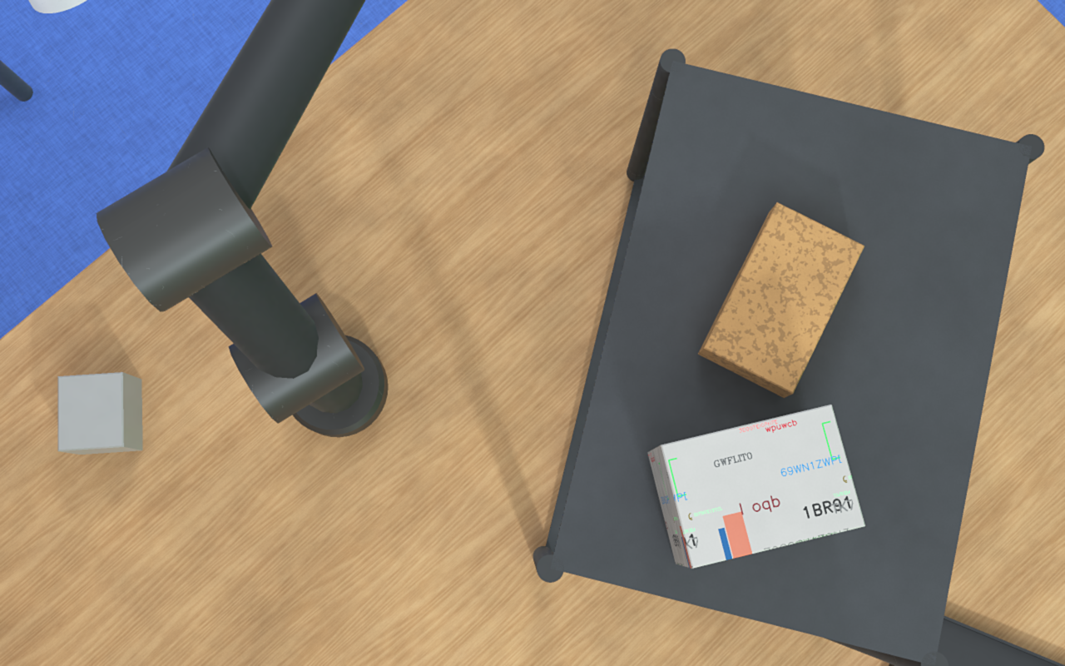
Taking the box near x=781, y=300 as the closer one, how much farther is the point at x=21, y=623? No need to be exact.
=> around 9 in
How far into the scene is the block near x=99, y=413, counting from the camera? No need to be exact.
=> around 37 in
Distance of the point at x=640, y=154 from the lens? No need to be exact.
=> around 38 in
